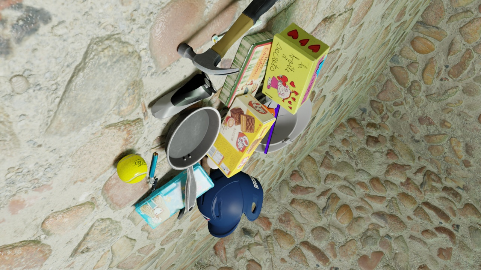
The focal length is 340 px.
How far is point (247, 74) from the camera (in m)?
0.88
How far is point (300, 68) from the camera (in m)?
0.85
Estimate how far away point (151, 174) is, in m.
0.91
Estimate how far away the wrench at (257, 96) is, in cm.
109.4
